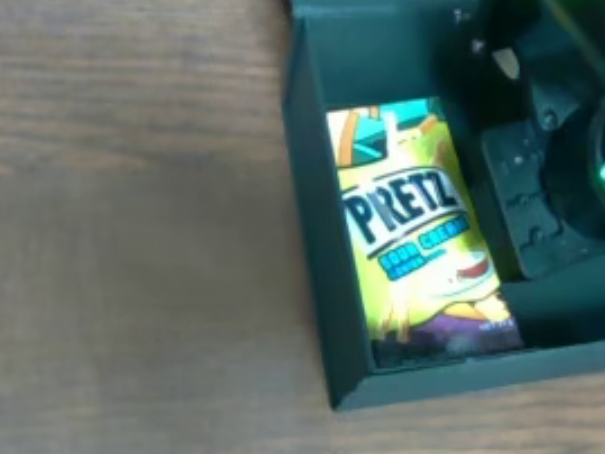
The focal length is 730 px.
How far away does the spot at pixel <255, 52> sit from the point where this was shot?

44.7 centimeters

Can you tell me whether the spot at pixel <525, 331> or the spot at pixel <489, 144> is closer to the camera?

the spot at pixel <489, 144>

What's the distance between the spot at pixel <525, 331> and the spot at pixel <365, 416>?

10.2 centimeters

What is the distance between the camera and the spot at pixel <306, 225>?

39.3 centimeters

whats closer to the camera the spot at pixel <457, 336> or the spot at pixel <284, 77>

the spot at pixel <457, 336>

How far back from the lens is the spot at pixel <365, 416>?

36.4 centimeters

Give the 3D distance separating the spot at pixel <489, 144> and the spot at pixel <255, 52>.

19.7 centimeters

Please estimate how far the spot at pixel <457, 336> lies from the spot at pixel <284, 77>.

17.8 centimeters

